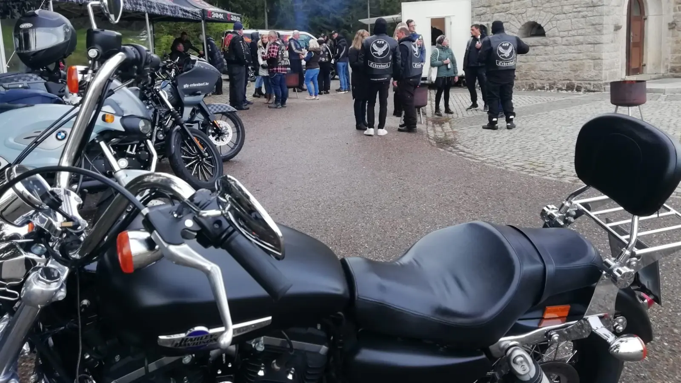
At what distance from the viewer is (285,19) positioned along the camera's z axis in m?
45.7

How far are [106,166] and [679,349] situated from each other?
436 cm

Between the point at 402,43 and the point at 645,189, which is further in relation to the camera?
the point at 402,43

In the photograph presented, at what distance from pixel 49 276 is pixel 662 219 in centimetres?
511

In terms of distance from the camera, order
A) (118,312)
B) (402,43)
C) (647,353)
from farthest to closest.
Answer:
(402,43)
(647,353)
(118,312)

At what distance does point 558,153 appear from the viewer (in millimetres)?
7871

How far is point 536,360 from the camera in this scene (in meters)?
2.15

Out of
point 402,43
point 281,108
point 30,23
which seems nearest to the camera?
point 30,23

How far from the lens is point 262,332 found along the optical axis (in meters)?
1.62

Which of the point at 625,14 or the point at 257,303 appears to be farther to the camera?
the point at 625,14

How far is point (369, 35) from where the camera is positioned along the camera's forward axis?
1030 centimetres

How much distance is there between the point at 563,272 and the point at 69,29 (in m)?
2.51

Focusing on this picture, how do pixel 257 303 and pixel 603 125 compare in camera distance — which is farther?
pixel 603 125

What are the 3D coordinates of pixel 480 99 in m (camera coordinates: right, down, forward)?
(3.42, -2.25, 14.44)

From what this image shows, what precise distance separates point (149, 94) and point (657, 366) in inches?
208

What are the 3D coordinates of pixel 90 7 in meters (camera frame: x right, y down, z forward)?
(-0.99, -0.73, 2.35)

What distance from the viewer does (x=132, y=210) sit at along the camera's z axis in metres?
1.47

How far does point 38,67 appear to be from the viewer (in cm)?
239

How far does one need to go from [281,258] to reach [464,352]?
3.07 feet

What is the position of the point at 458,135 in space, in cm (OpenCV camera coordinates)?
(193, -92, 967)

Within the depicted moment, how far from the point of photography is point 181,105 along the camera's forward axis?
6664 millimetres

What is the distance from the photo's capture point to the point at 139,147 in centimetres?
558

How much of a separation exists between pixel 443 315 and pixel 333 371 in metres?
0.38
